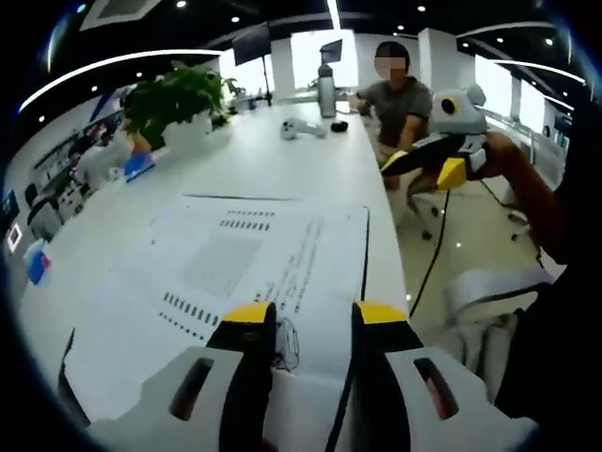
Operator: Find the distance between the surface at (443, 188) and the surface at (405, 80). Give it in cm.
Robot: Roughly 99.7 cm.
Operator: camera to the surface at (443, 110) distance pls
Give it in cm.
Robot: Somewhere near 20.0 cm.
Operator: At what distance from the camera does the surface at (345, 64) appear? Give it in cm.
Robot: Maybe 379.0 cm.
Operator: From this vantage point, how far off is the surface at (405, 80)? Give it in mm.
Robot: Its depth is about 765 mm.
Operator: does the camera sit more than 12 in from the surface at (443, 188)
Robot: No
